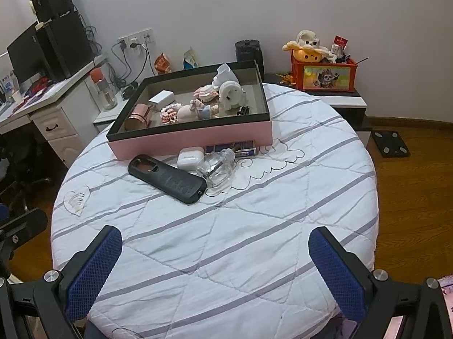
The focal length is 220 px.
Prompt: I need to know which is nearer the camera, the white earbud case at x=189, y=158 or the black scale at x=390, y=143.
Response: white earbud case

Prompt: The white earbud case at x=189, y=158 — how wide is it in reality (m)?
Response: 0.042

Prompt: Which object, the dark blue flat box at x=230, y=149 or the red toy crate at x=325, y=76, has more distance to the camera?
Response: red toy crate

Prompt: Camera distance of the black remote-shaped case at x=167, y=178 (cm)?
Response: 32.9

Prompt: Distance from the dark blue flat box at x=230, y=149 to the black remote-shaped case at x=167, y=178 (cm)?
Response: 10.7

